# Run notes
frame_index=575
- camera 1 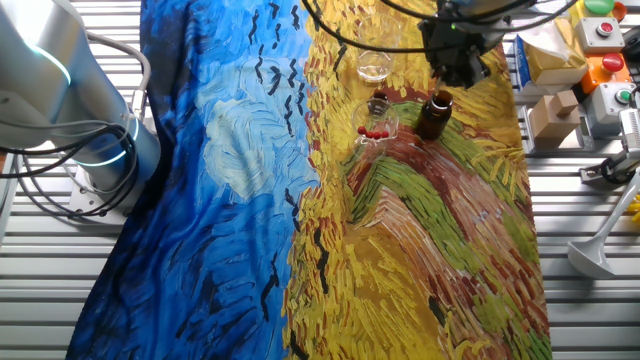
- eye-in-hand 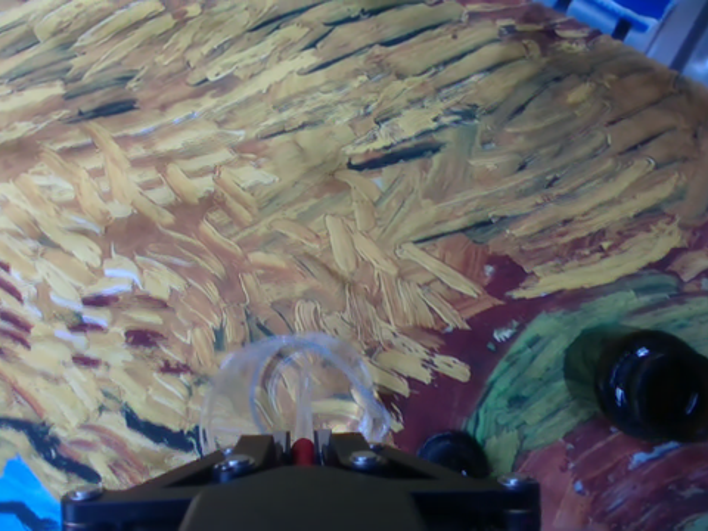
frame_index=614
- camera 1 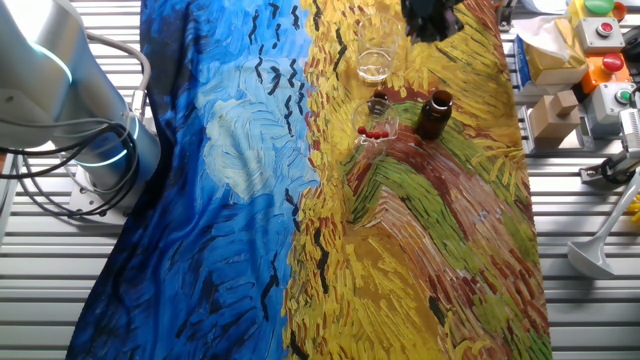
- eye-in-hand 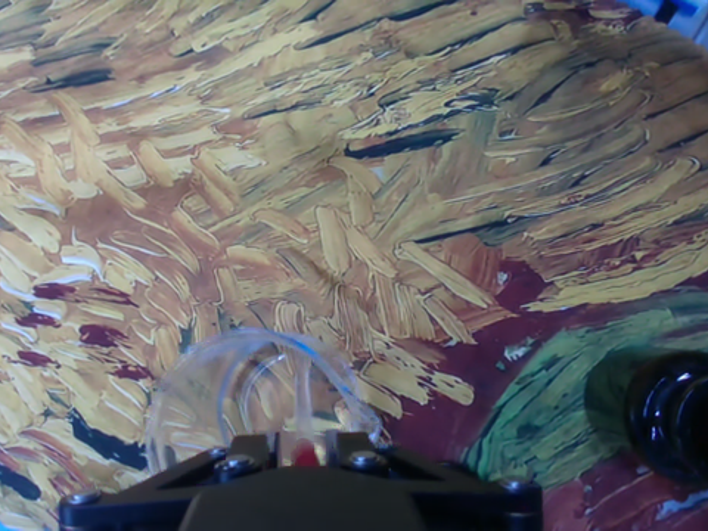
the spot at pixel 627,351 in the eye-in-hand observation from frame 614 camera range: 0.357 m
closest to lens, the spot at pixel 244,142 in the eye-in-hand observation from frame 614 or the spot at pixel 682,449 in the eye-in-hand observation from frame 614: The spot at pixel 682,449 in the eye-in-hand observation from frame 614
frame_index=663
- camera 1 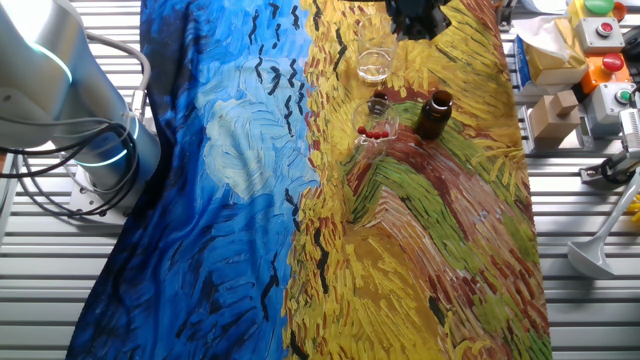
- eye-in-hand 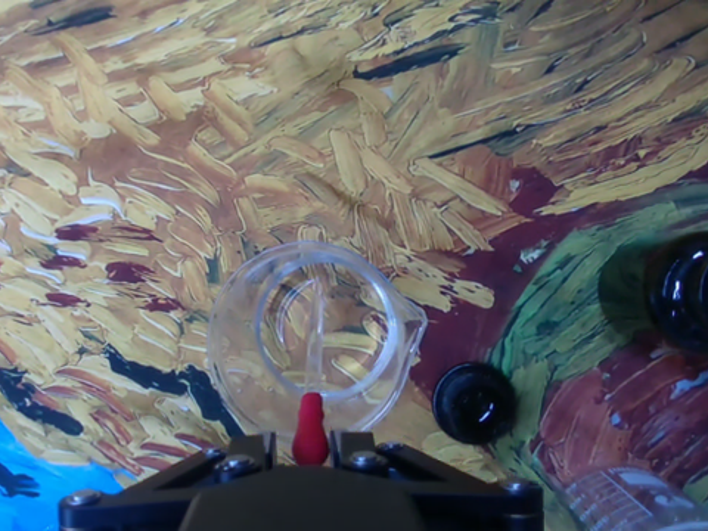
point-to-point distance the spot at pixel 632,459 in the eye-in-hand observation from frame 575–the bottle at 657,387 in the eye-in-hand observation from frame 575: 0.114 m
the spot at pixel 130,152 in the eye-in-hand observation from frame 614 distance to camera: 0.384 m
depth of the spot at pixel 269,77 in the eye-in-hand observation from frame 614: 0.384 m
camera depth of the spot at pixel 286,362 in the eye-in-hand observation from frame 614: 0.367 m
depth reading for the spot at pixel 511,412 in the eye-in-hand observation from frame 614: 0.358 m
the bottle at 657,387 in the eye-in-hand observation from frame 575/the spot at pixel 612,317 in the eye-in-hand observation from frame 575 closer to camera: The bottle at 657,387 in the eye-in-hand observation from frame 575
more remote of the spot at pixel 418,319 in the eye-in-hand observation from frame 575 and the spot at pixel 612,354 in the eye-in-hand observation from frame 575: The spot at pixel 418,319 in the eye-in-hand observation from frame 575
